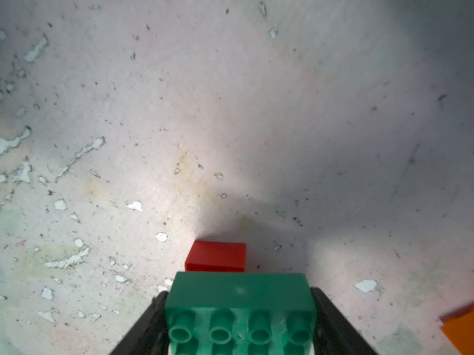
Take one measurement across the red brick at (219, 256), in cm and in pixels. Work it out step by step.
True size ≈ 3.2 cm
Edge pixels: (187, 255), (245, 257)
Size in the image = √((245 − 187)² + (257 − 255)²) = 58 px
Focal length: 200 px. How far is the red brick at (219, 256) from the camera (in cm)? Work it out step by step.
Distance from the camera = focal length × true size ÷ size in the image = 200 × 3.2 ÷ 58 = 11.0 cm
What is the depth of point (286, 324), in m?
0.078
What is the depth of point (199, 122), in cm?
10.2
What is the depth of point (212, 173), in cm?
11.0
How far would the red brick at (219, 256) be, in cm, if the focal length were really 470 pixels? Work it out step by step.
Distance from the camera = focal length × true size ÷ size in the image = 470 × 3.2 ÷ 58 = 25.9 cm
